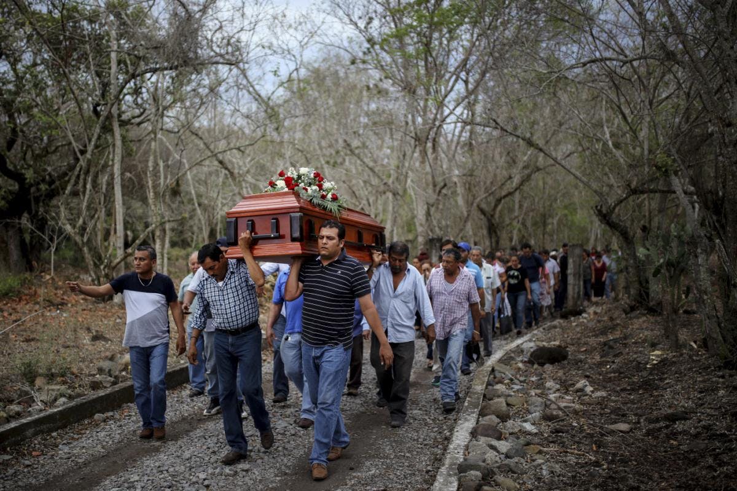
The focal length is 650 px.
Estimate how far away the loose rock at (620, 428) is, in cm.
634.0
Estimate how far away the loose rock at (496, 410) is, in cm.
721.9
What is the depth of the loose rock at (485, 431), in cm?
632.0
